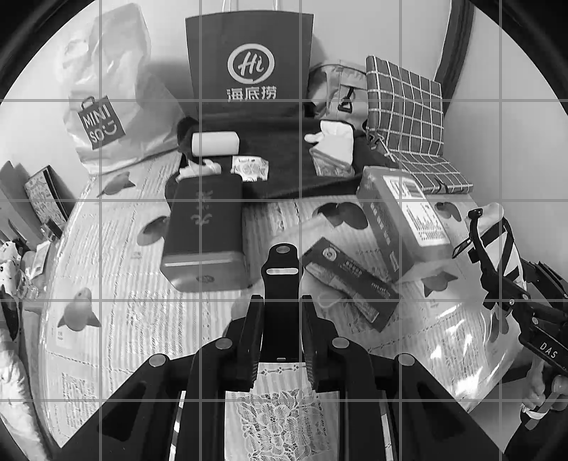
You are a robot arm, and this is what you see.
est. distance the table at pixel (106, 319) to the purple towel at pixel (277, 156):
37 cm
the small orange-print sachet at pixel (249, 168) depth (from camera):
33 cm
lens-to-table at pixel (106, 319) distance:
19 cm
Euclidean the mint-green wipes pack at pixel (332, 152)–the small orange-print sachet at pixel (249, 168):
14 cm
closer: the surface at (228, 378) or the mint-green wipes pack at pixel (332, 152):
The surface at (228, 378)
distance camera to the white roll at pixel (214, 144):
33 cm
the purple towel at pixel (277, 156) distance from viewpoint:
36 cm
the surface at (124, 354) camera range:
17 cm
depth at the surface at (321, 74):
36 cm
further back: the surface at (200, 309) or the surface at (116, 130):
The surface at (116, 130)
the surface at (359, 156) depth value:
36 cm
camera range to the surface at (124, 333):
18 cm
